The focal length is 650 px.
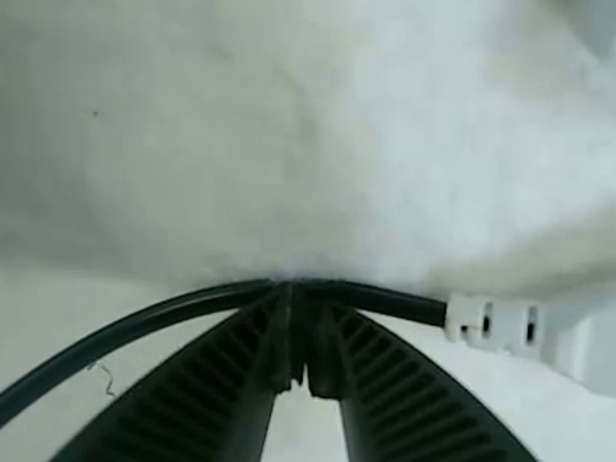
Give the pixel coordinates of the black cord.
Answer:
(86, 349)

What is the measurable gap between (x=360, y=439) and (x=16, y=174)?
3.57 inches

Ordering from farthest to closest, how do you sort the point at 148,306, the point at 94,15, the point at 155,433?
the point at 148,306, the point at 94,15, the point at 155,433

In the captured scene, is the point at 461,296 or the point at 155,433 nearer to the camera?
the point at 155,433

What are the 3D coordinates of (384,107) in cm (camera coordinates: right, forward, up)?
(1.5, 12.6, 2.4)

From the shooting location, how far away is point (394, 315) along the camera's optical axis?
0.144 m

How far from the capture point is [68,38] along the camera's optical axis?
4.84 inches

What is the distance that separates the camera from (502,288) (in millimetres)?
145

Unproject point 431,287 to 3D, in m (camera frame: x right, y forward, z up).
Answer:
(0.028, 0.146, -0.013)

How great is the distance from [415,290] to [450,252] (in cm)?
1.2

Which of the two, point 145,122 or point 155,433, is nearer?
point 155,433

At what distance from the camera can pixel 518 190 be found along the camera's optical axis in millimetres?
133

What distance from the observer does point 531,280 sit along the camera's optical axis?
0.471 feet

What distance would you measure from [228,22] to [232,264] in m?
0.053

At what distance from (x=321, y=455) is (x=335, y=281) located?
0.166ft

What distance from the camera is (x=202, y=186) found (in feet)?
0.450

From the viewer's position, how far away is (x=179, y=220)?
142mm

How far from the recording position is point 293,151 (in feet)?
0.432
